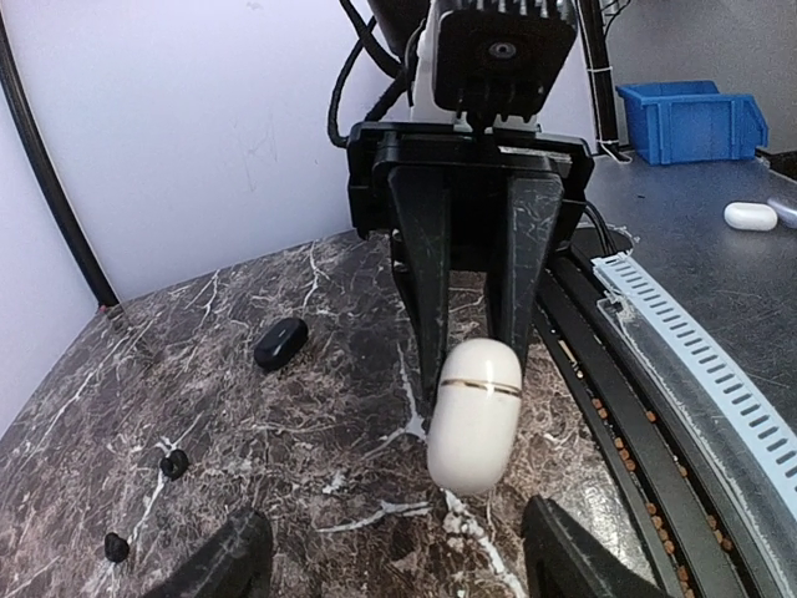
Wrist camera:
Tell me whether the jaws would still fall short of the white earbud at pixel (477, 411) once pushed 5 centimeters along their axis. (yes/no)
no

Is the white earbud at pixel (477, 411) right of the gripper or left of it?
right

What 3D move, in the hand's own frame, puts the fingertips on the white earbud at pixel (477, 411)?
1.9 centimeters to the right; 2.1 centimeters up; 1.9 centimeters forward

